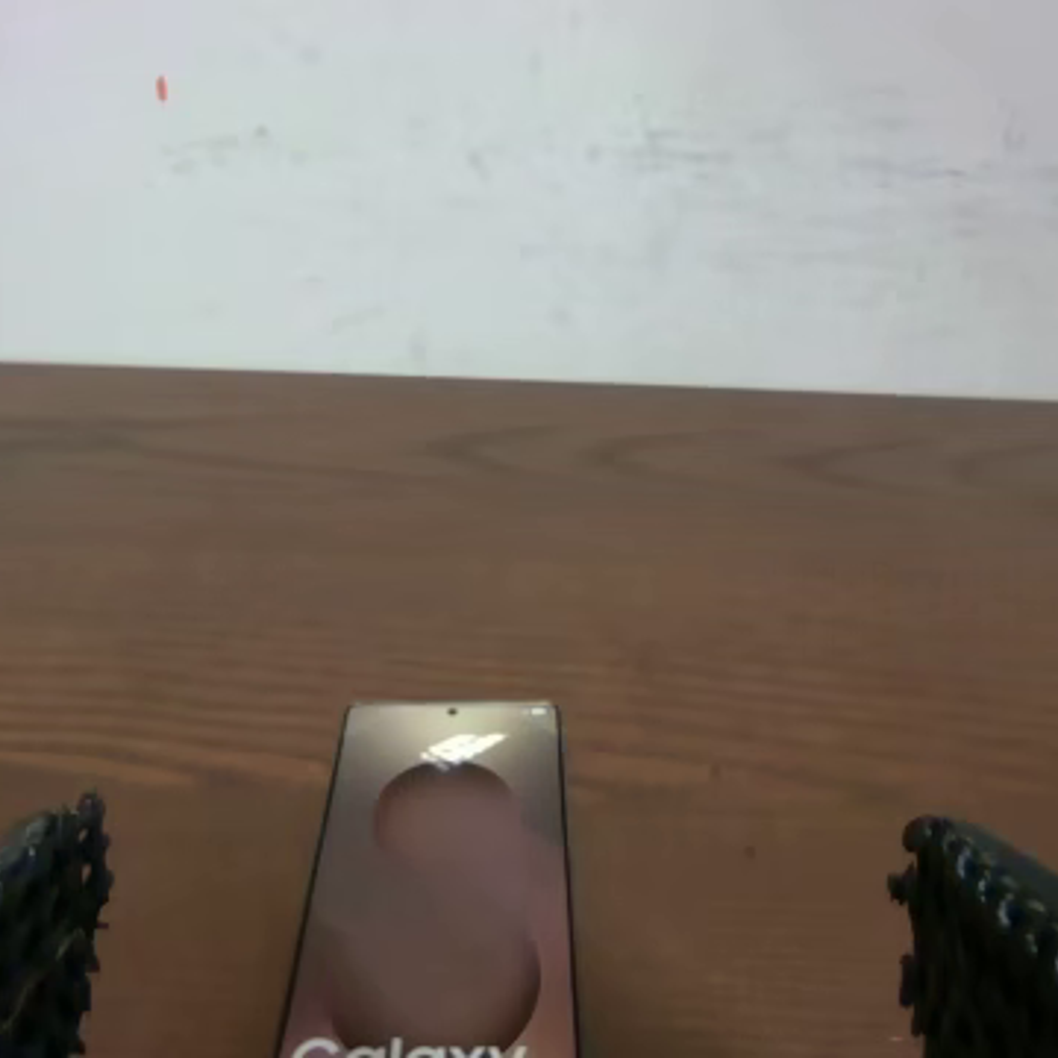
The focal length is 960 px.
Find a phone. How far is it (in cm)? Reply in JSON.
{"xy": [433, 968], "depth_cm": 26.0}
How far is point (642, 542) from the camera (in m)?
0.46
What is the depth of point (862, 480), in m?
0.52
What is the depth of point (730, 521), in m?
0.48
